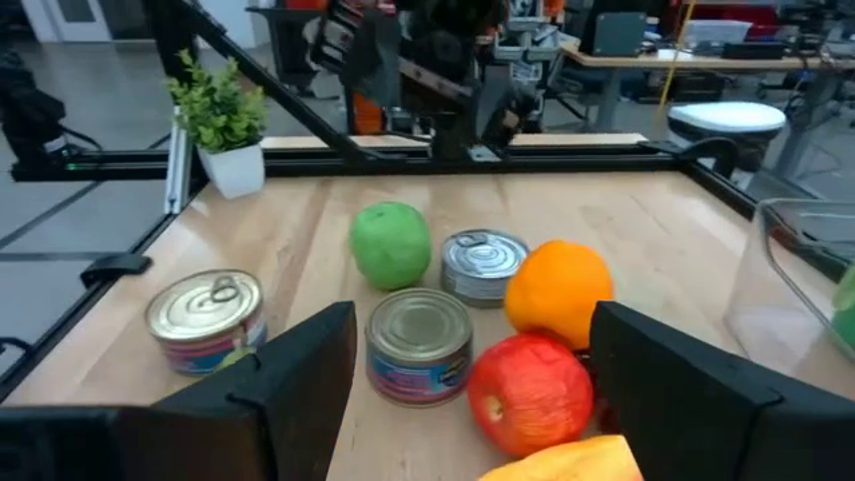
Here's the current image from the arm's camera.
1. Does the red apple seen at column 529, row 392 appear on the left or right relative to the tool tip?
Right
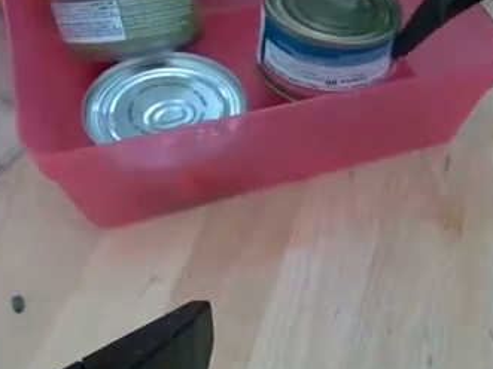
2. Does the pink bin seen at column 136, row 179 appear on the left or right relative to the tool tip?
Left
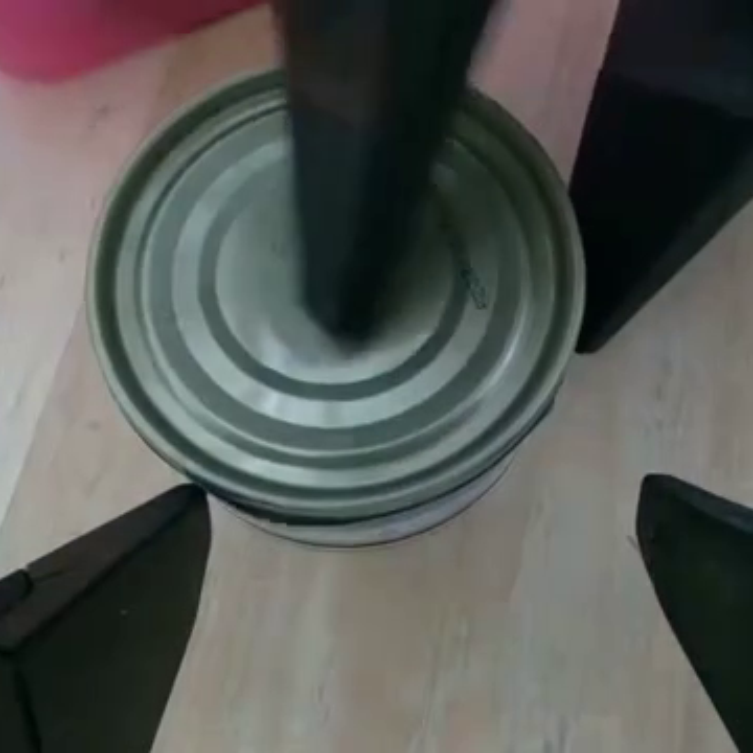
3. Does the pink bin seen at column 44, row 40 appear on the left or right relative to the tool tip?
Left
